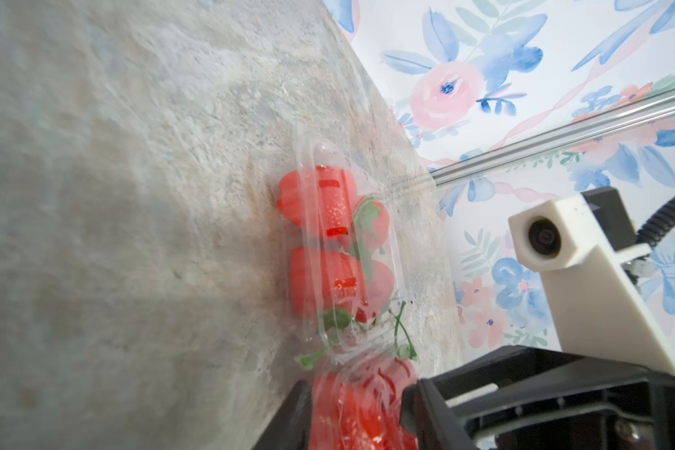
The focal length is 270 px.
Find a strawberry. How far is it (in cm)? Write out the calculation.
Location: (323, 183)
Endpoints: (280, 195), (351, 205)
Size in the image = sqrt((351 - 280)^2 + (205 - 195)^2) = 72 px
True size: about 3.7 cm
Distance = focal length * true size / size in the image = 270 * 3.7 / 72 = 13.9 cm
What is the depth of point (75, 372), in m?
0.070
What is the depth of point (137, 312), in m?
0.084
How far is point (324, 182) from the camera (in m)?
0.142
